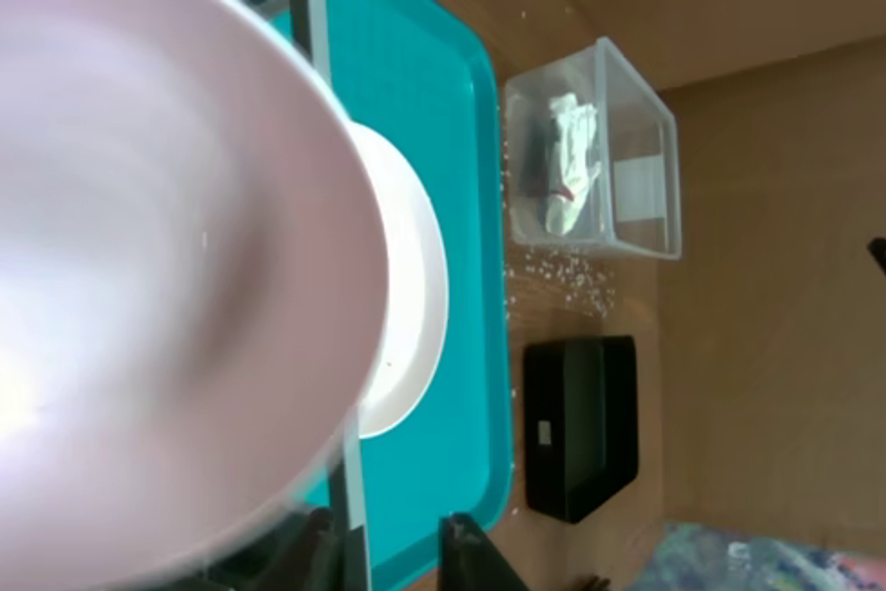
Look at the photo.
Input: tell me up or down in the wrist image to point at the teal tray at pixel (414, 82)
Output: up
Input: Compute the distance from the fingertips to the white plate at pixel (414, 323). Measure in cm. No need to be exact. Just the number.
Output: 32
Input: how far forward must the claw go to be level with the teal tray
Measure in cm. No need to be exact. Just the number.
Output: 40
Input: Is the teal tray sitting left or right of the fingertips?
Output: right
